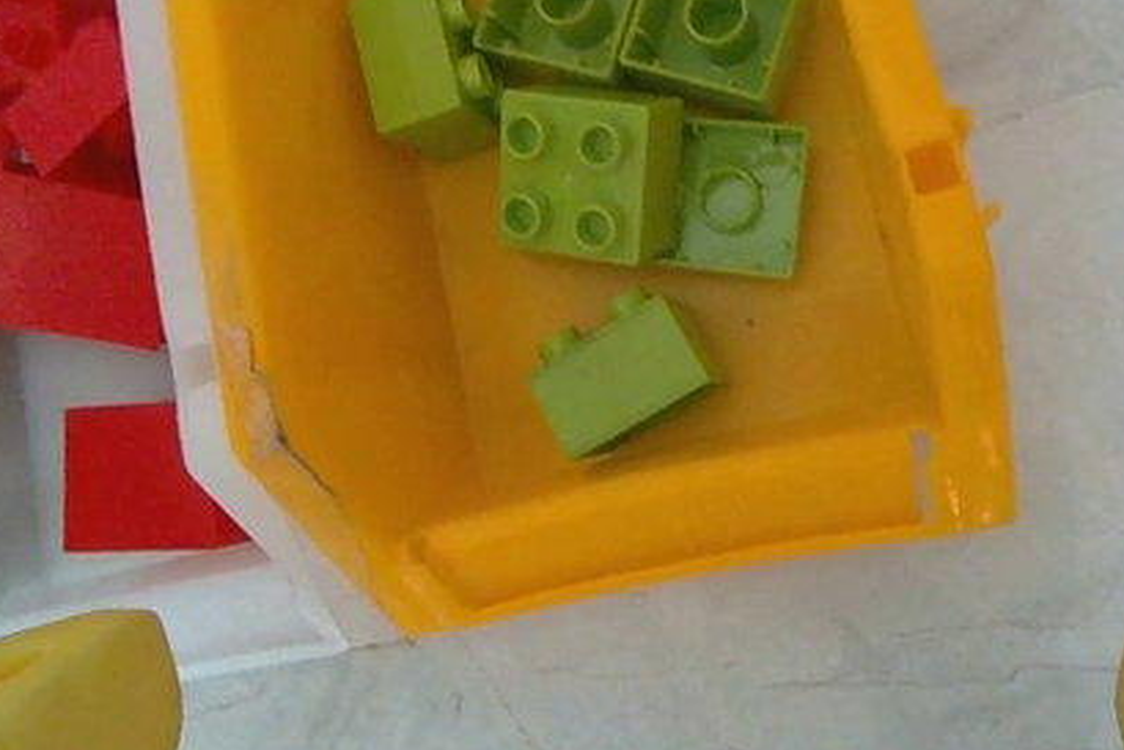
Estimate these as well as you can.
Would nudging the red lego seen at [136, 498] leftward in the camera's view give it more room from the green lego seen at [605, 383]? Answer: yes
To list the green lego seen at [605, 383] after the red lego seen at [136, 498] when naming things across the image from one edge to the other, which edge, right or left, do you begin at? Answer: left
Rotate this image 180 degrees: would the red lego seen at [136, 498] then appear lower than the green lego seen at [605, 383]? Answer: no
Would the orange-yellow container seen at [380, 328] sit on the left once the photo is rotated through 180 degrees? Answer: no
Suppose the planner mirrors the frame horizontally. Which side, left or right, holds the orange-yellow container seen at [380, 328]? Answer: right
